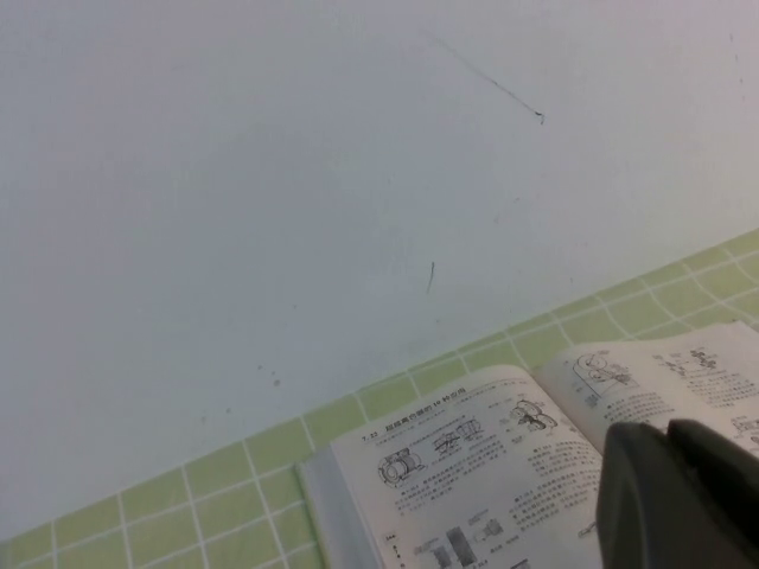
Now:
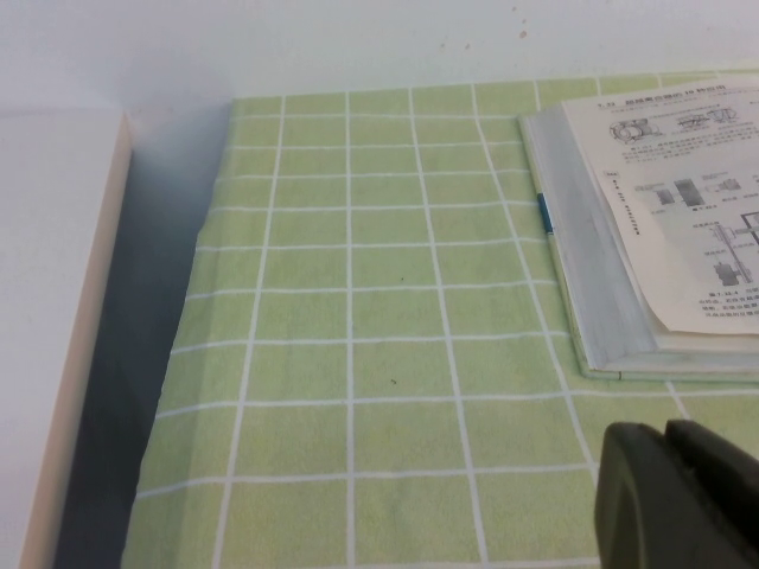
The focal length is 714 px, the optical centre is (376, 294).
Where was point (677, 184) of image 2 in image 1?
[449, 536]
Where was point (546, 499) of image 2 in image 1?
out of view
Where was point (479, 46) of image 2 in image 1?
[239, 407]
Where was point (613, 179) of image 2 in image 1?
[393, 544]
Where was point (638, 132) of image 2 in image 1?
[403, 468]
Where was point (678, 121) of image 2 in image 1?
[435, 445]
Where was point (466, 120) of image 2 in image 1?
[246, 488]
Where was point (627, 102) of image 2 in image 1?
[388, 428]
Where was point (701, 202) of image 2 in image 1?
[473, 558]
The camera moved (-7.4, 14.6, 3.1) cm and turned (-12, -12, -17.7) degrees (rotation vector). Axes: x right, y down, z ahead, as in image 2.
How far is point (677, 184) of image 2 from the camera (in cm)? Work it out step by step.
In image 1: (449, 536)
Lens distortion: small
Without the rotation = (449, 536) rotated by (12, 12, 17.7) degrees = (541, 418)
Disparity in y = 418 - 184 = 234 px
Pixels from centre = 418 - 294 = 124 px
Depth = (focal length * move down - pixels from centre * move ahead) / disparity = (714 * 14.6 - 124 * 3.1) / 234 = (10424.4 - 384.4) / 234 = 10040 / 234 = 42.9 cm
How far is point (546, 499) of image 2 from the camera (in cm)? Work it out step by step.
In image 1: out of view, so can't triangulate
Estimated depth: about 28.2 cm
